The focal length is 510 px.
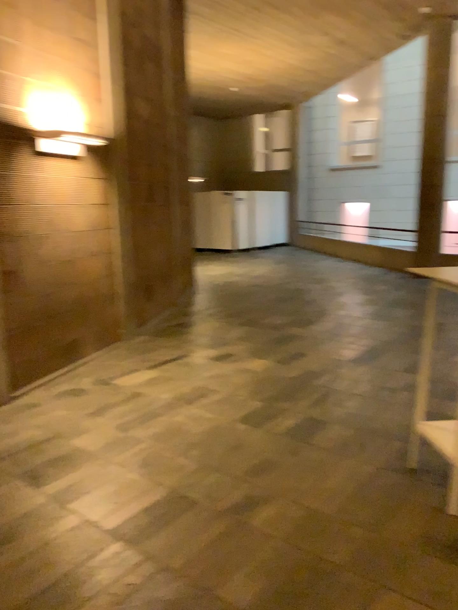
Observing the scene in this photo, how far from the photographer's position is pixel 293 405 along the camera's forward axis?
392 centimetres

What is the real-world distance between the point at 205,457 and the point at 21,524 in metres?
1.08

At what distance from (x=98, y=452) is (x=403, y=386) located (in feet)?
8.33

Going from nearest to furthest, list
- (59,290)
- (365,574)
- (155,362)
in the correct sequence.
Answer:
(365,574)
(59,290)
(155,362)

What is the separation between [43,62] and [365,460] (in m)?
3.96

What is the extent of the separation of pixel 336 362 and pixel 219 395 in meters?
1.34

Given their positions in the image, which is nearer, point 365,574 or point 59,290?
point 365,574

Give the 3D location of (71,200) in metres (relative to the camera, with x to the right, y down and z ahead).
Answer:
(-1.46, -0.95, 4.68)

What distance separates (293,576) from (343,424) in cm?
156

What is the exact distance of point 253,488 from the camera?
9.16ft

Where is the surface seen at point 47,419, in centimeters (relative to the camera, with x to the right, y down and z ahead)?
(-134, 86, 375)

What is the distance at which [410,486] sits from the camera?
2.79 m

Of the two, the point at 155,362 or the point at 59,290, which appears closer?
the point at 59,290

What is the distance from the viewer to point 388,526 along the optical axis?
2445mm

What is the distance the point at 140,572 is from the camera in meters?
2.18

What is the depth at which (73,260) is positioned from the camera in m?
4.75

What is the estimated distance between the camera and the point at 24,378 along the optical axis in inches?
169

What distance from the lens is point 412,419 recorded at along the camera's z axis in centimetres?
336

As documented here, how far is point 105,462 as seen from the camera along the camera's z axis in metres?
3.11

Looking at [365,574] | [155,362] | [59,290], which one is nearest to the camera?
[365,574]

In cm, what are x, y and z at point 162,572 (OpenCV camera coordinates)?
(-29, 115, 218)

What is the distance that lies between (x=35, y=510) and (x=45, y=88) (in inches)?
132
